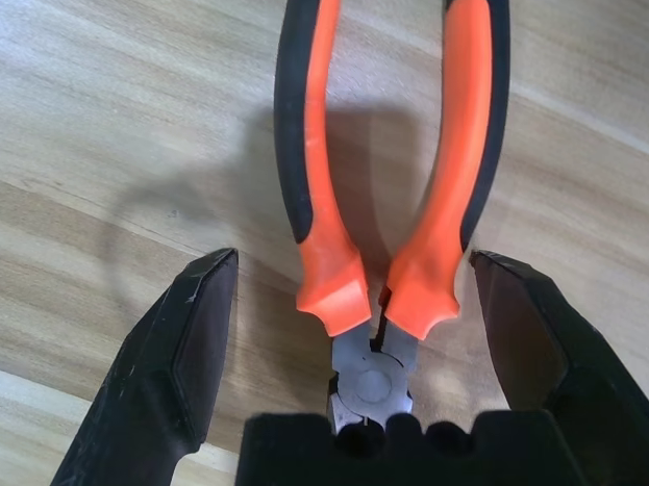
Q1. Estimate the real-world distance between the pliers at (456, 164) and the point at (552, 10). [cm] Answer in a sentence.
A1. The vector from the pliers at (456, 164) to the point at (552, 10) has a length of 4.9 cm.

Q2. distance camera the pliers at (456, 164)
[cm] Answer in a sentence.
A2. The depth of the pliers at (456, 164) is 9.9 cm.

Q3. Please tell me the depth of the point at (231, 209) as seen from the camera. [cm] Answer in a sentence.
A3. From where the picture was taken, the point at (231, 209) is about 11.1 cm away.

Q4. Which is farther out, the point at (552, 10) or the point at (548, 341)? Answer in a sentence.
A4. Of the point at (552, 10) and the point at (548, 341), the more distant from the viewpoint is the point at (552, 10).

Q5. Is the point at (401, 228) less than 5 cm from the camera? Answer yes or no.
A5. No.

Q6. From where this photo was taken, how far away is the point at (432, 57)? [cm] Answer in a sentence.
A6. From where the picture was taken, the point at (432, 57) is about 10.5 cm away.

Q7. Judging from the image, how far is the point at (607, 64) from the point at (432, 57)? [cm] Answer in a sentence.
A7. The vector from the point at (607, 64) to the point at (432, 57) has a length of 4.6 cm.

